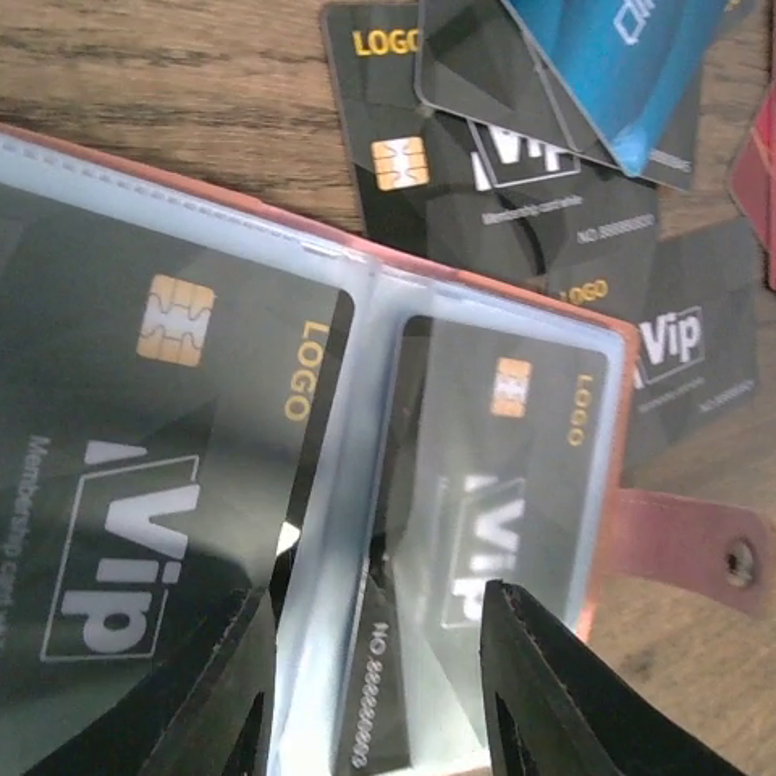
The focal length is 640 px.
### What left-right shift would put the TCP in line with the blue card near (624, 57) (inches)? Round it. Count right as positive.
+2

### Relative to the TCP, is the black VIP card near (94, 468) off to the right?
nope

### Check the wrist cam and decide if the hand goes up or down to aim at the blue card near (624, 57).
up

